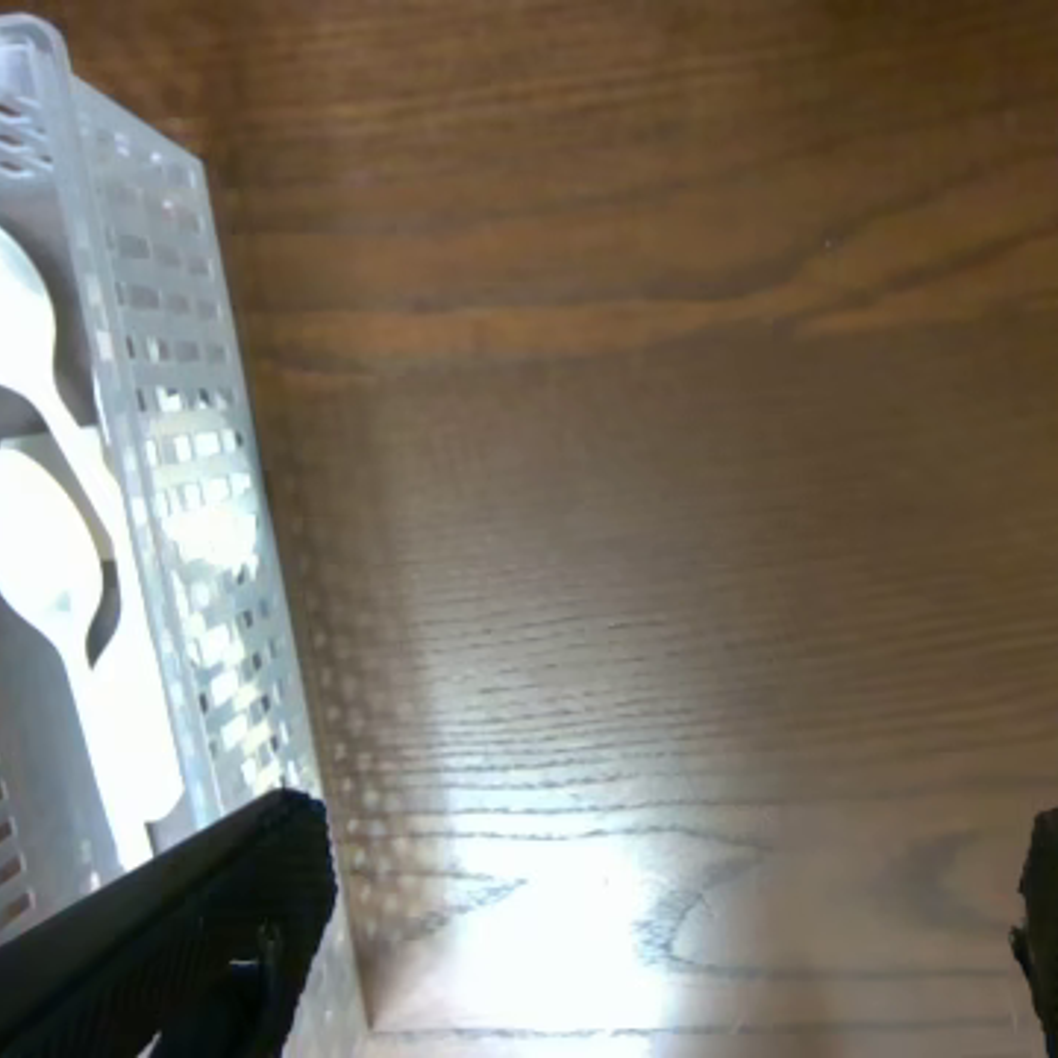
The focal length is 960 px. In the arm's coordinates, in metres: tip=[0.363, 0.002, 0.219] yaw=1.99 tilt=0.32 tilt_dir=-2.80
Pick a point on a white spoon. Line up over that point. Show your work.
White spoon: pixel (27, 524)
Where the gripper would land: (658, 551)
Gap right in the image ≈ -0.205 m
Gap up in the image ≈ 0.010 m
Image right, in the arm's axes = (cos(yaw), sin(yaw)) = (cos(1.99), sin(1.99)) = (-0.407, 0.913)
Image up, in the arm's axes = (-sin(yaw), cos(yaw)) = (-0.913, -0.407)
Move = gap right × image right + gap up × image up = -0.205 × (-0.407, 0.913) + 0.010 × (-0.913, -0.407) = (0.074, -0.191) m
New position = tip + move = (0.363, 0.002) + (0.074, -0.191) = (0.437, -0.189) m
Length of the move = √(0.074² + (-0.191)²) = 0.205 m
Lined up before the move (within 0.02 m)? 0.205 ≥ 0.02, so no
